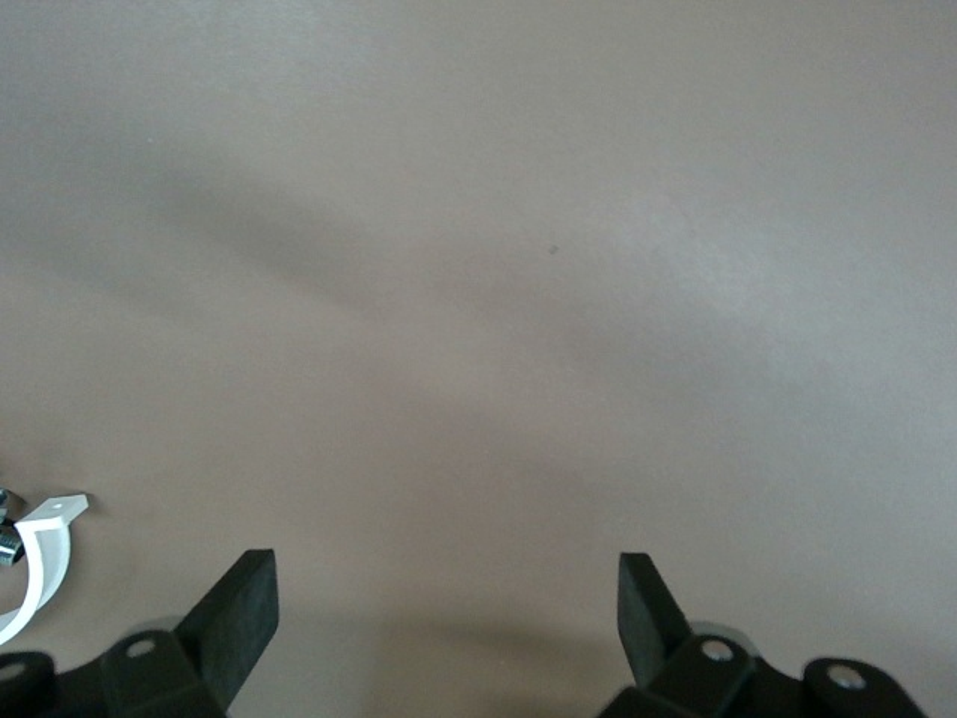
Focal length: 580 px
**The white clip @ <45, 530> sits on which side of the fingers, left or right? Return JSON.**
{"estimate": "left"}

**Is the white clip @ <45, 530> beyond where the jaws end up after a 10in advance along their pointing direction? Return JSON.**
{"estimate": false}

